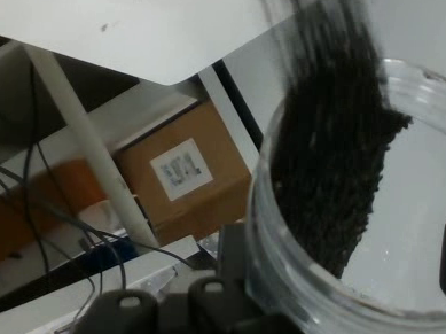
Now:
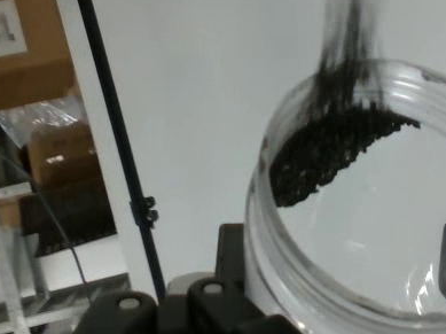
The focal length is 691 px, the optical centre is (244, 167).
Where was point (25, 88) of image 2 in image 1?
[219, 213]
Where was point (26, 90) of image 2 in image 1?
[220, 213]
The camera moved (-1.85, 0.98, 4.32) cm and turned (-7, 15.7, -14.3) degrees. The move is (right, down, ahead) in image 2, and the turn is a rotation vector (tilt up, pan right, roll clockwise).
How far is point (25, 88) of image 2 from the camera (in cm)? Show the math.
Match in image 1: (219, 213)
Lens distortion: small
Corrected for the turn = (219, 213) rotated by (7, -15.7, 14.3) degrees = (24, 97)
Shift in y = 97 − 88 = 9 px, too small to triangulate
Estimated depth ≈ 123.9 cm
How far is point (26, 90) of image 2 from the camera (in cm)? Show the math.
Match in image 1: (220, 213)
Lens distortion: small
Corrected for the turn = (220, 213) rotated by (7, -15.7, 14.3) degrees = (25, 97)
Shift in y = 97 − 90 = 7 px, too small to triangulate
Estimated depth ≈ 123.9 cm
